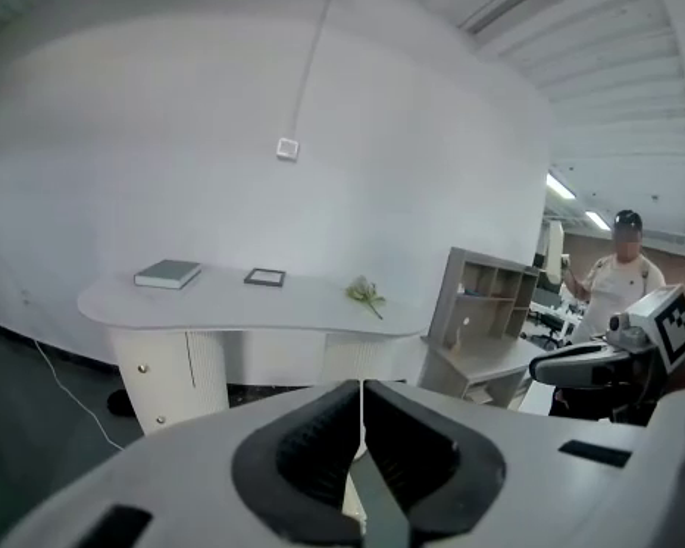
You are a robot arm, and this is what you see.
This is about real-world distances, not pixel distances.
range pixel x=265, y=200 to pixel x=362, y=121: 0.637 meters
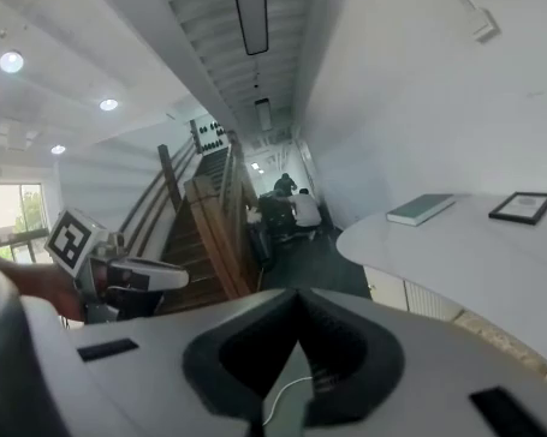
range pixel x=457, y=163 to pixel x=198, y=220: 1.465 meters
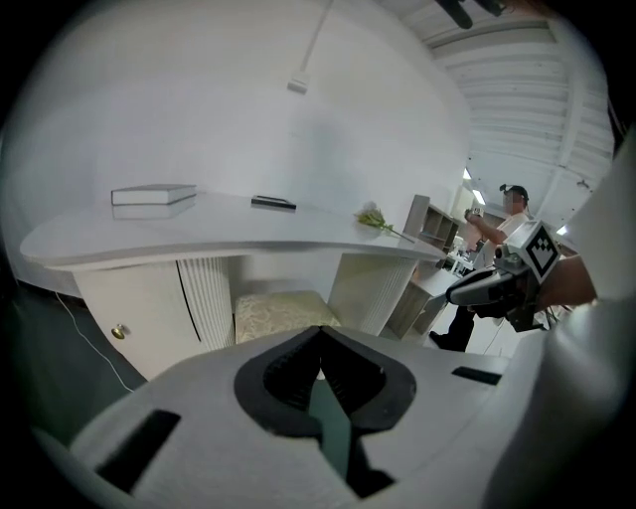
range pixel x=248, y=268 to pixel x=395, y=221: 1.052 meters
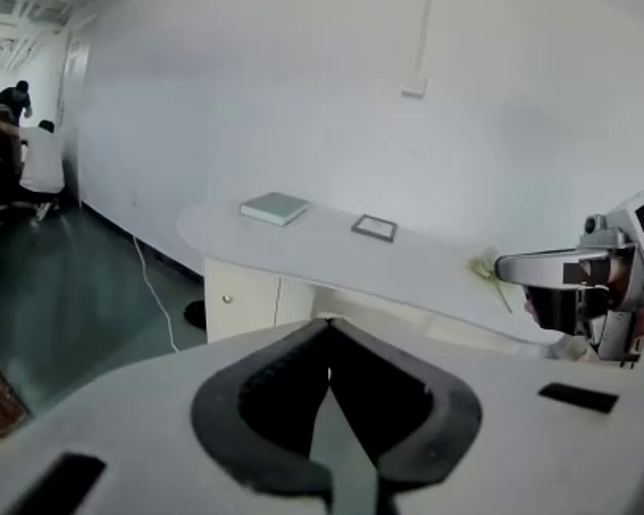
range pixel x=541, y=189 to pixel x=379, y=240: 0.723 meters
